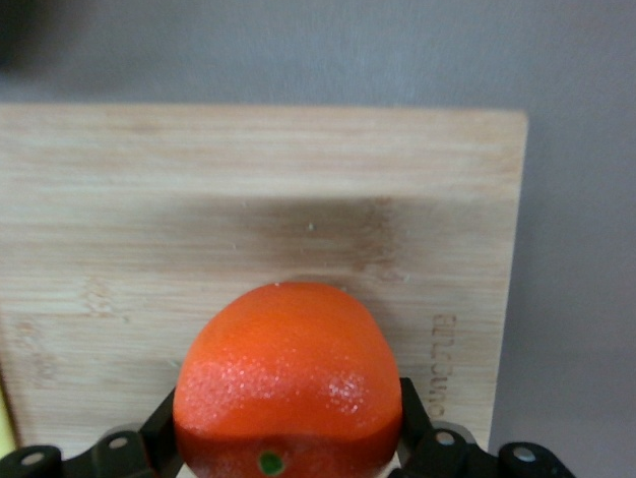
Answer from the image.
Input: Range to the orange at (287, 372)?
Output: Around 11.3 cm.
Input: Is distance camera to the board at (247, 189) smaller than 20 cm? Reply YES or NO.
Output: YES.
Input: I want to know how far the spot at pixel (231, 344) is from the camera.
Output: Around 12.0 cm.
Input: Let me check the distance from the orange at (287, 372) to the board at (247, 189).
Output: Around 7.9 cm.
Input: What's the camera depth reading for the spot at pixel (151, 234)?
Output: Around 16.8 cm.
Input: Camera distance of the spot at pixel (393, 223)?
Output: Around 16.2 cm.
